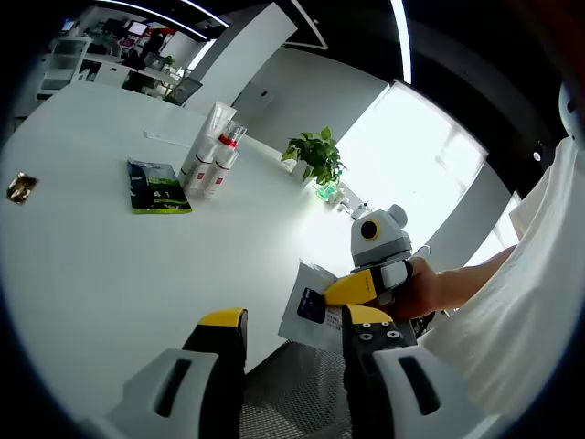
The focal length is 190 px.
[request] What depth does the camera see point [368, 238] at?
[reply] 0.230 metres.
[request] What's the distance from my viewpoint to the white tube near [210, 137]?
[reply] 0.306 metres.
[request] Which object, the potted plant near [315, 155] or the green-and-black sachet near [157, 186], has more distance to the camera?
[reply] The potted plant.
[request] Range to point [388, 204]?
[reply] 2.235 metres.
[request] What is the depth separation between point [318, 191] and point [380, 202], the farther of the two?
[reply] 0.982 metres.
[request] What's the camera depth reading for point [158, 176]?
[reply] 0.299 metres.
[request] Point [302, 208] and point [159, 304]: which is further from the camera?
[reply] Point [302, 208].
